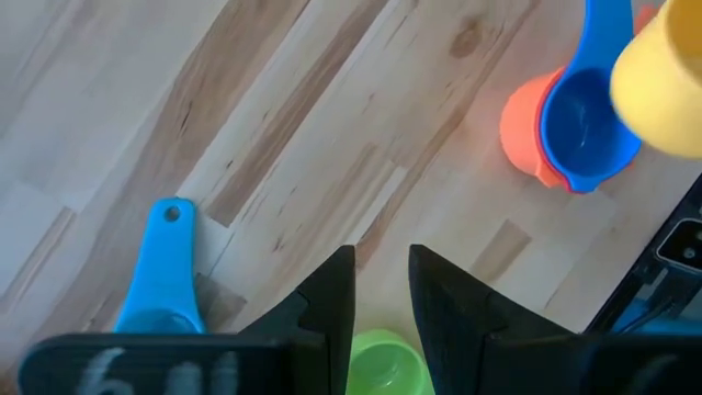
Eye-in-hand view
Write the position of the light blue handle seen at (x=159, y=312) relative to the camera as x, y, z, in centimeters, using the axes x right, y down, z forward.
-13.1, 7.5, 23.8

